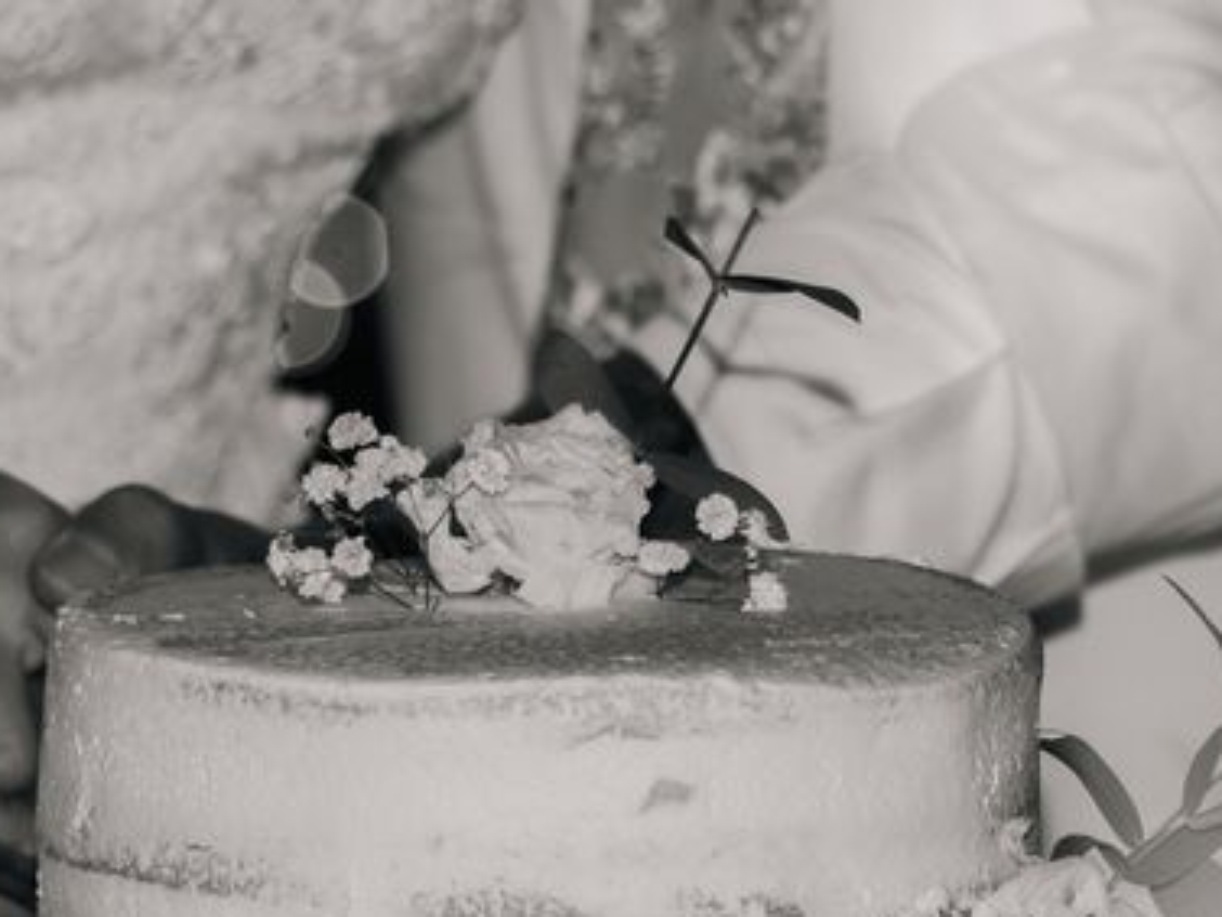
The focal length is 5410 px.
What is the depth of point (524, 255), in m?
1.43
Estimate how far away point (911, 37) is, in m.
1.30
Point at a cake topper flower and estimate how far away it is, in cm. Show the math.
Pixel: (547, 499)
Edge pixels: (268, 557), (853, 317)
Size in the image = sqrt((853 - 268)^2 + (557 - 317)^2) = 632 px
Real size ≈ 11.1 cm
Depth = focal length * real size / size in the image = 5410 * 11.1 / 632 = 95.0 cm
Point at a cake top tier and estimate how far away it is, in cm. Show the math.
Pixel: (518, 811)
Edge pixels: (40, 850), (1025, 772)
Size in the image = sqrt((1025 - 40)^2 + (850 - 772)^2) = 988 px
Real size ≈ 16.5 cm
Depth = focal length * real size / size in the image = 5410 * 16.5 / 988 = 90.3 cm
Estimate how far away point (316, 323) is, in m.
1.38
